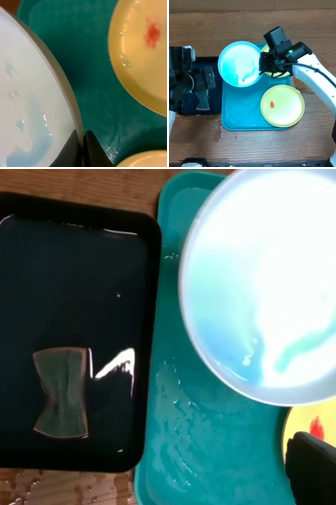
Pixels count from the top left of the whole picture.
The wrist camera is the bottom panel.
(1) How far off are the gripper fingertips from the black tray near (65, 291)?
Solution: It measures 10.7 in.
